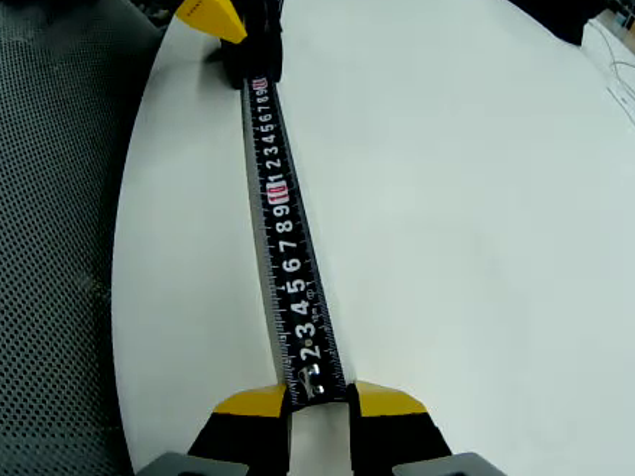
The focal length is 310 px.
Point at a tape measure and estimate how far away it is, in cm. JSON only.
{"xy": [294, 297], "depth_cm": 13.4}
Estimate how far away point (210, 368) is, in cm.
13.1
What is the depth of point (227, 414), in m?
0.080
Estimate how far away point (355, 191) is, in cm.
16.8
